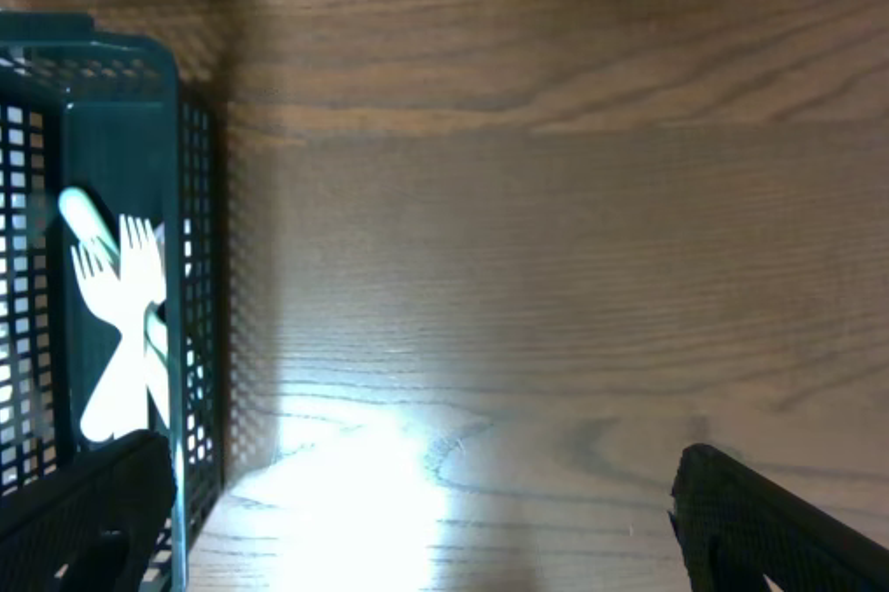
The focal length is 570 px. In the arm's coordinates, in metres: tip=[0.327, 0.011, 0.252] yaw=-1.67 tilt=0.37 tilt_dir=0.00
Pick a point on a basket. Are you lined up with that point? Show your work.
Basket: at (60, 109)
Spot straight below the gripper: (437, 304)
Gap right in the picture ≈ -0.236 m
Gap up in the picture ≈ 0.121 m
Picture right, in the arm's axes = (cos(yaw), sin(yaw)) = (cos(-1.67), sin(-1.67)) = (-0.099, -0.995)
Picture up, in the arm's axes = (-sin(yaw), cos(yaw)) = (0.995, -0.099)
Move = gap right * picture right + gap up * picture up = -0.236 * (-0.099, -0.995) + 0.121 * (0.995, -0.099) = (0.144, 0.223) m
Target = tip + move = (0.327, 0.011) + (0.144, 0.223) = (0.471, 0.234) m
Distance to move = sqrt(0.144^2 + 0.223^2) = 0.265 m
Lined up (within 0.02 m)? 0.265 >= 0.02, so no
